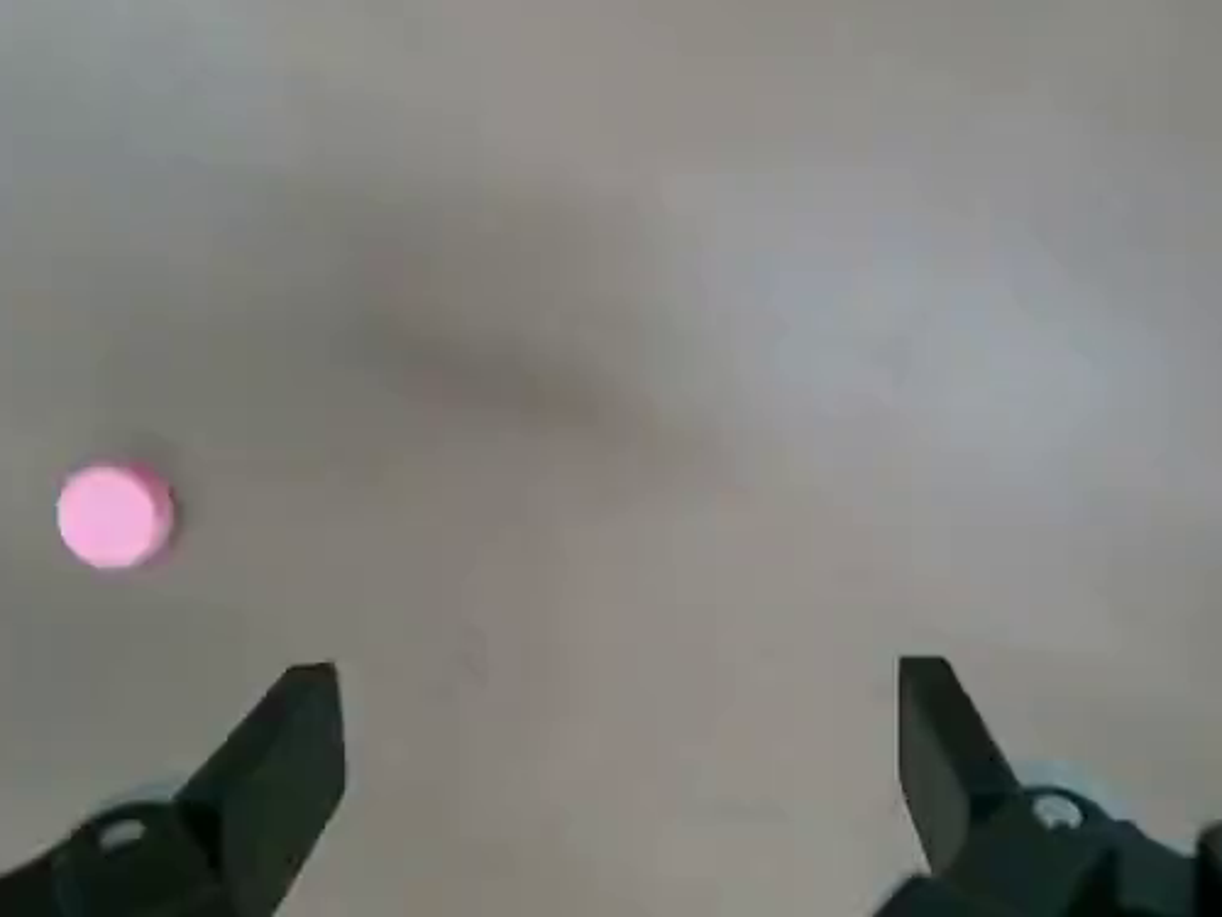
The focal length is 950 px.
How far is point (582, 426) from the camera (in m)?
0.387
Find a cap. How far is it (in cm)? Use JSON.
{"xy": [116, 514], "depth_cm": 37.3}
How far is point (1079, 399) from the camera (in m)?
0.392
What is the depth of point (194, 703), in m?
0.390
